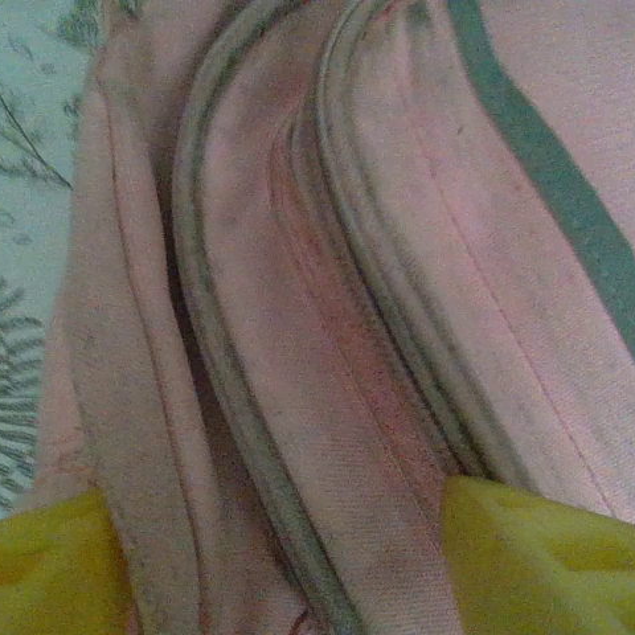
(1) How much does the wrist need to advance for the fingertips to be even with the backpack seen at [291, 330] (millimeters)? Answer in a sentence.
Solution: Looking down the gripper's axis, the fingertips are behind the backpack seen at [291, 330] by 25 mm.
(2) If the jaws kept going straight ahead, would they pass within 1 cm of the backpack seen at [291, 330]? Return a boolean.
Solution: false
